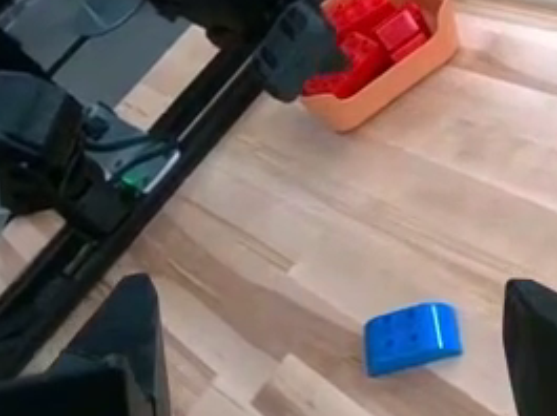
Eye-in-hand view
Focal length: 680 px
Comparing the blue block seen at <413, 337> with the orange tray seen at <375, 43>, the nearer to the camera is the blue block.
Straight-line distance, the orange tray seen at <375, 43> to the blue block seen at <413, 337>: 10 in.
